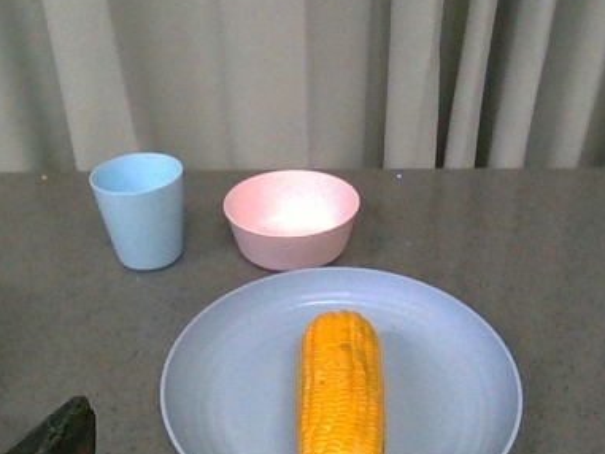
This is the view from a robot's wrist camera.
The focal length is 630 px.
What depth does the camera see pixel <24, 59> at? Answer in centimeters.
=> 69.4 centimeters
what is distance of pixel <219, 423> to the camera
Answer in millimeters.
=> 389 millimeters
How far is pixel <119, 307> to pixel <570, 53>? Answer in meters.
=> 0.516 meters
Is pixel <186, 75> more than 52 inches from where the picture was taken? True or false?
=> false
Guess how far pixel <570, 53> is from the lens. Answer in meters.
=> 0.666 meters
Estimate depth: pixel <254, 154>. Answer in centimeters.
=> 72.1 centimeters
